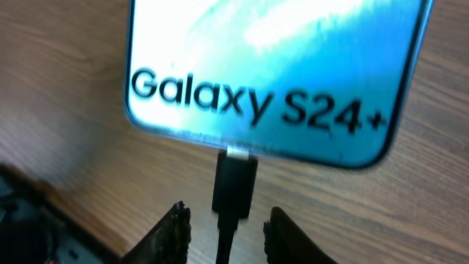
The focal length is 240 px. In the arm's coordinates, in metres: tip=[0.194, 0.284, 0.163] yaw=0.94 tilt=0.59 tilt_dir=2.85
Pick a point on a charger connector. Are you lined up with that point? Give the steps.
Charger connector: at (234, 180)
Spot straight below the gripper: (231, 218)
Offset right in the image ≈ 0.006 m
Offset up in the image ≈ 0.017 m
Image right, in the arm's axes = (cos(yaw), sin(yaw)) = (cos(0.94), sin(0.94)) = (0.590, 0.808)
Image up, in the arm's axes = (-sin(yaw), cos(yaw)) = (-0.808, 0.590)
Move = offset right · image right + offset up · image up = 0.006 · (0.590, 0.808) + 0.017 · (-0.808, 0.590) = (-0.010, 0.015) m
New position = tip + move = (0.194, 0.284) + (-0.010, 0.015) = (0.184, 0.299) m
Length of the move = √((-0.010)² + 0.015²) = 0.018 m
Lined up (within 0.02 m)? 0.018 < 0.02, so yes
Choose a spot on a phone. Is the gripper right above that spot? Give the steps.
Phone: at (271, 50)
Spot straight below the gripper: (231, 218)
Offset right in the image ≈ 0.019 m
Offset up in the image ≈ 0.050 m
Image right, in the arm's axes = (cos(yaw), sin(yaw)) = (cos(0.94), sin(0.94)) = (0.590, 0.808)
Image up, in the arm's axes = (-sin(yaw), cos(yaw)) = (-0.808, 0.590)
Move = offset right · image right + offset up · image up = 0.019 · (0.590, 0.808) + 0.050 · (-0.808, 0.590) = (-0.029, 0.045) m
New position = tip + move = (0.194, 0.284) + (-0.029, 0.045) = (0.165, 0.329) m
Length of the move = √((-0.029)² + 0.045²) = 0.054 m
Lined up (within 0.02 m)? 0.054 ≥ 0.02, so no
